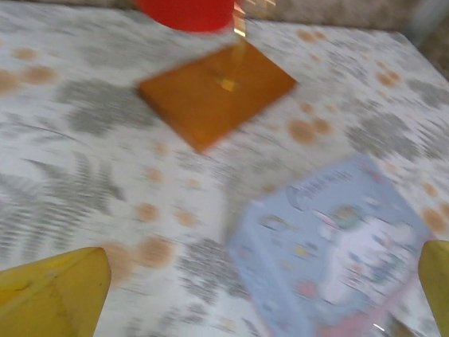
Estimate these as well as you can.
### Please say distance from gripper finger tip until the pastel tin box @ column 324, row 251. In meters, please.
Approx. 0.177 metres

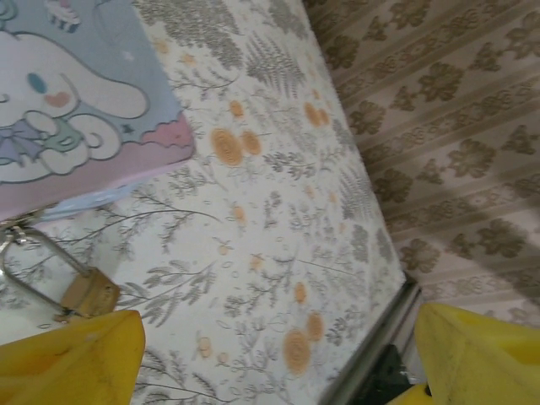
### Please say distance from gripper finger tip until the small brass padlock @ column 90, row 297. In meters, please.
Approx. 0.119 metres

